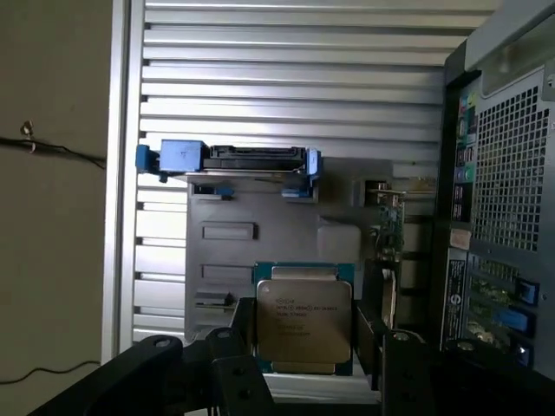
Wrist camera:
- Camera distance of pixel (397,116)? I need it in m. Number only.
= 0.356
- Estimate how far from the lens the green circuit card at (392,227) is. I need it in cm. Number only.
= 29.3
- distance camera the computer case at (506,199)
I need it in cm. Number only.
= 24.8
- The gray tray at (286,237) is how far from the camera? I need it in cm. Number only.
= 36.0
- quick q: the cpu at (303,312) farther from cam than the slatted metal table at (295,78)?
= no
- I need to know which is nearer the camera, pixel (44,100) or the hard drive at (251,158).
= hard drive at (251,158)
